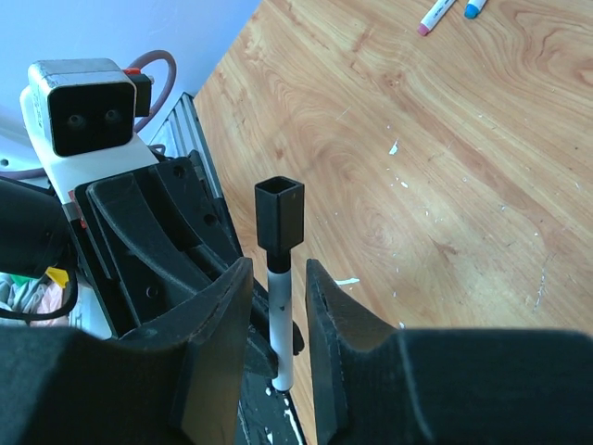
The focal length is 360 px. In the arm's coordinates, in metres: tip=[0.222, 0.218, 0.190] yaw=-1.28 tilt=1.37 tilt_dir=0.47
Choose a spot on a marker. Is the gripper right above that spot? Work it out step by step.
Marker: pixel (431, 20)
Going straight down, the gripper lands at: (443, 321)
Error right in the image ≈ 0.043 m, ignoring height (the point only appears left of the landing spot because of the viewpoint)
Error up in the image ≈ 0.286 m
Image right, in the arm's axes = (cos(yaw), sin(yaw)) = (cos(-1.28), sin(-1.28)) = (0.287, -0.958)
Image up, in the arm's axes = (-sin(yaw), cos(yaw)) = (0.958, 0.287)
Move = error right * image right + error up * image up = 0.043 * (0.287, -0.958) + 0.286 * (0.958, 0.287) = (0.286, 0.041) m
Goal = tip + move = (0.222, 0.218) + (0.286, 0.041) = (0.508, 0.259) m
Distance to move = sqrt(0.286^2 + 0.041^2) = 0.289 m
Lined up (within 0.02 m)? 0.289 >= 0.02, so no
